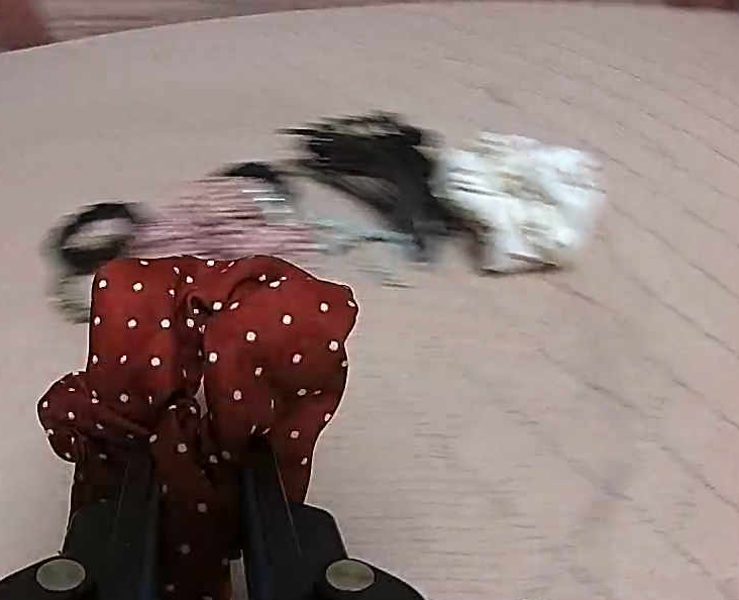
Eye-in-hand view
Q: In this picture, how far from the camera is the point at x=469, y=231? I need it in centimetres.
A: Around 32.9 centimetres.
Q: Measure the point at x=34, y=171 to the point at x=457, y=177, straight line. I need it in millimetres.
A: Around 285 millimetres.
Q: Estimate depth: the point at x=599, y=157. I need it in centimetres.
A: Around 36.4 centimetres.
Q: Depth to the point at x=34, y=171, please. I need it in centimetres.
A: Around 37.9 centimetres.
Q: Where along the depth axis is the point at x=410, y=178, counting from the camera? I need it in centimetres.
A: Around 31.7 centimetres.
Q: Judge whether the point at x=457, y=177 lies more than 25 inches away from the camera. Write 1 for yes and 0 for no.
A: 0
